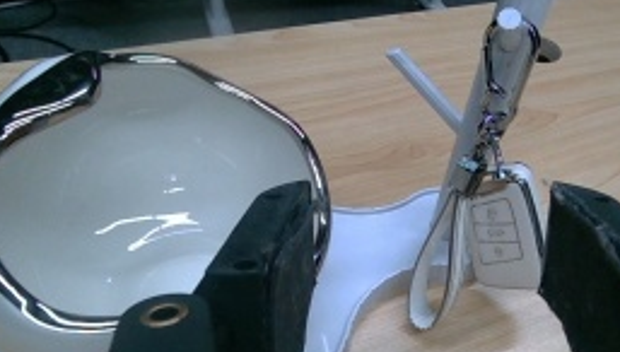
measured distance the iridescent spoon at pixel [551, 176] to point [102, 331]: Can't see any iridescent spoon
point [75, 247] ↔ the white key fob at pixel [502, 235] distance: 189mm
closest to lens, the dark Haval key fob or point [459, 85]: Not in frame
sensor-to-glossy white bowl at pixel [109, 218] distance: 246mm
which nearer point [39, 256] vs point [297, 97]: Point [39, 256]
